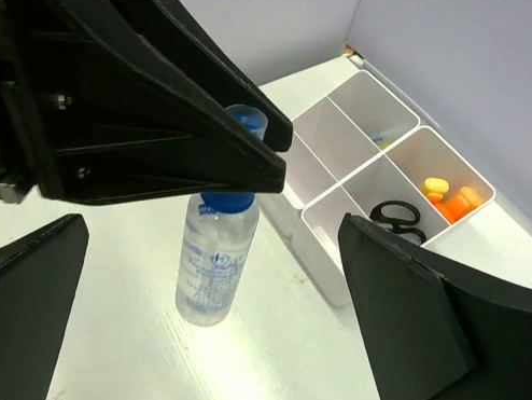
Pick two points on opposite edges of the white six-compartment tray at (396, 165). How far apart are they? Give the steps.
Physical size: about 19.4 cm
Edge pixels: (283, 237), (432, 130)
Size in pixels = sqrt((432 - 283)^2 + (237 - 130)^2) = 183 px
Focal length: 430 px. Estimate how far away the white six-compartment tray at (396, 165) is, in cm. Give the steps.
Distance from the camera = focal length * physical size / size in pixels = 430 * 19.4 / 183 = 45.6 cm
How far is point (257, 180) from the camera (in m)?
0.149
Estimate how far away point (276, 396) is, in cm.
40.4
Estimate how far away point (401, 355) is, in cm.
9.9
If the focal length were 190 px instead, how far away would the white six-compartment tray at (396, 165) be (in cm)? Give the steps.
Distance from the camera = focal length * physical size / size in pixels = 190 * 19.4 / 183 = 20.1 cm
